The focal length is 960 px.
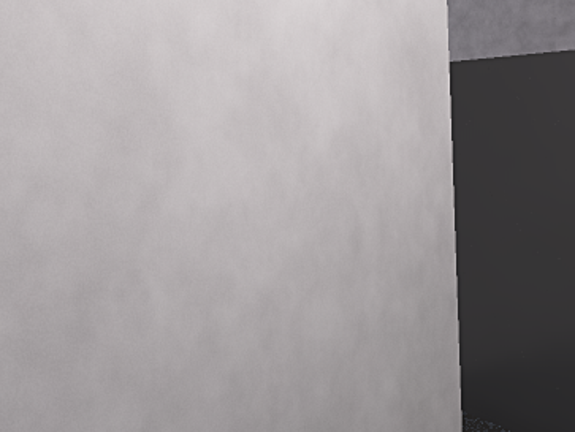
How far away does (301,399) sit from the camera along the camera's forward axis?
51.7 centimetres

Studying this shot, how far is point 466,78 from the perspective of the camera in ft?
3.706

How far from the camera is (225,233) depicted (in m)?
0.464

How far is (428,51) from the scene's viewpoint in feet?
2.039

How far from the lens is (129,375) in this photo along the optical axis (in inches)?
16.24
